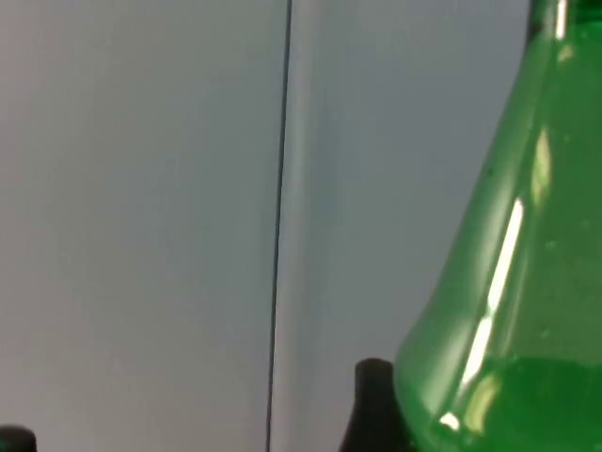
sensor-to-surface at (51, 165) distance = 45.4 centimeters.
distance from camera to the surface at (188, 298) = 43.8 centimeters.
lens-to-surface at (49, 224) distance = 46.4 centimeters.
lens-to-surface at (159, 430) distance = 46.0 centimeters.
